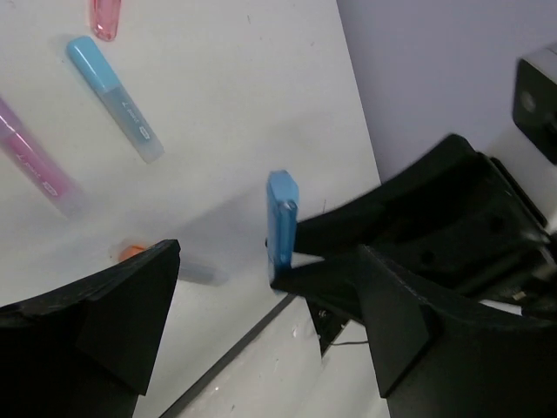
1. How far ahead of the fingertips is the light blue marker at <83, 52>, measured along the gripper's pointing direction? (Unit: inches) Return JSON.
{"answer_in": 7.8}
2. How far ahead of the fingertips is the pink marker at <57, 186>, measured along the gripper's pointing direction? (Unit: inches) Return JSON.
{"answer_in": 3.9}
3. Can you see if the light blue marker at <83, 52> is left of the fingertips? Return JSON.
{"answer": true}
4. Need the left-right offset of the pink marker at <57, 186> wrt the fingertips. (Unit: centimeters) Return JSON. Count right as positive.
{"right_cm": -16.7}
